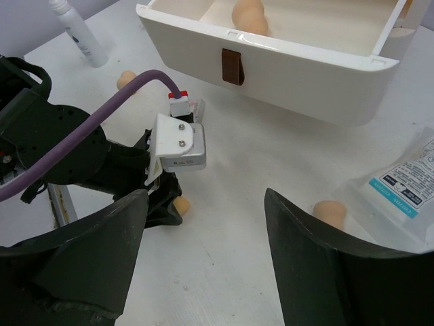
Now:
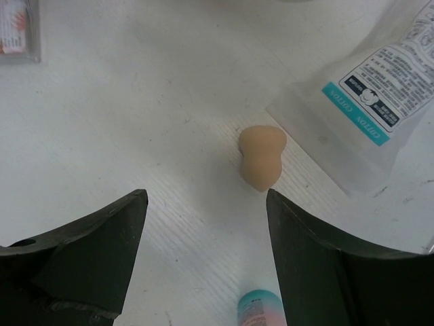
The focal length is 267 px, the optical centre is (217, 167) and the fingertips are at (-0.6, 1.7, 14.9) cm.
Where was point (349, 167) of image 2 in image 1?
[393, 236]
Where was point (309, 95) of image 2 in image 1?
[361, 186]
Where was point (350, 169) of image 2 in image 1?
[395, 237]
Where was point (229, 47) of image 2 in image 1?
[308, 159]
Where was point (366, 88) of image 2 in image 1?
[397, 182]
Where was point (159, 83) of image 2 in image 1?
[262, 174]
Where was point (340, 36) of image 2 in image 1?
[380, 157]
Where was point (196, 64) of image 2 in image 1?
[286, 166]
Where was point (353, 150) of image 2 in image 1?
[394, 222]
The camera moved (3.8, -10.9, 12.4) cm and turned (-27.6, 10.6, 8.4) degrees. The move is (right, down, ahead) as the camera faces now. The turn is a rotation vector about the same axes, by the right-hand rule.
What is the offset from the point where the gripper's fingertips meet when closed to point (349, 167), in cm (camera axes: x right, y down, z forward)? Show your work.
Match in image 1: (393, 236)
Lens distortion: small
Corrected for the turn = (393, 236) rotated by (27.6, -10.6, -8.4) degrees = (329, 83)
Shift in y = 83 - 167 = -84 px
Pixels from centre = 83 - 167 = -84 px
Depth = (focal length · move down - pixels from centre · move ahead) / shift = (267 · (-10.9) - (-84) · 12.4) / (-84) = (-2910.3 - (-1041.6)) / (-84) = -1868.7 / (-84) = 22.2 cm
Right of the camera ≈ 11.1 cm
Down from the camera ≈ 0.0 cm
Offset = (right, down, depth) - fingertips = (11.1, 0.0, 22.2) - (-0.6, 1.7, 14.9) = (11.7, -1.7, 7.3) cm
Would the fingertips close on that exact spot? no
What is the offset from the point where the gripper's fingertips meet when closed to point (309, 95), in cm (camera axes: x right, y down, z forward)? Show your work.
Match in image 1: (361, 186)
Lens distortion: small
Corrected for the turn = (361, 186) rotated by (27.6, -10.6, -8.4) degrees = (304, 36)
Shift in y = 36 - 95 = -59 px
Pixels from centre = 36 - 167 = -131 px
Depth = (focal length · move down - pixels from centre · move ahead) / shift = (267 · (-10.9) - (-131) · 12.4) / (-59) = (-2910.3 - (-1624.4)) / (-59) = -1285.9 / (-59) = 21.8 cm
Right of the camera = (x - centre x) · depth / focal length = (309 - 217) · 21.8 / 267 = 7.5 cm
Down from the camera = (y - centre y) · depth / focal length = (95 - 167) · 21.8 / 267 = -5.9 cm
Offset = (right, down, depth) - fingertips = (7.5, -5.9, 21.8) - (-0.6, 1.7, 14.9) = (8.1, -7.6, 6.9) cm
Would the fingertips close on that exact spot? no
